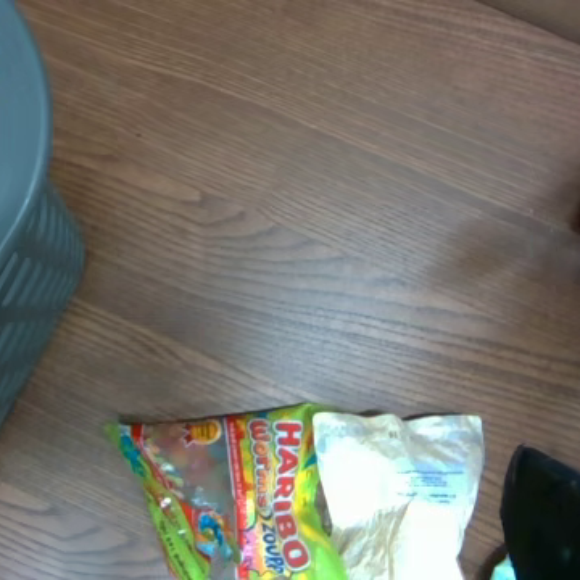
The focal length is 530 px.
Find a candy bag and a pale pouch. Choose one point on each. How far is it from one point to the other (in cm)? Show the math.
Candy bag: at (226, 468), depth ~ 39.1 cm
Pale pouch: at (398, 466), depth ~ 38.2 cm
Difference in the image plane ~ 12.6 cm
Depth difference = 39.1 - 38.2 = 0.9 cm
Total distance = sqrt(difference in the image plane**2 + depth difference**2) = sqrt(12.6**2 + 0.9**2) = 12.6 cm
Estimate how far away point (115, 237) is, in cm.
43.8
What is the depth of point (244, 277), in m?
0.438
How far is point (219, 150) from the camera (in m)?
0.445
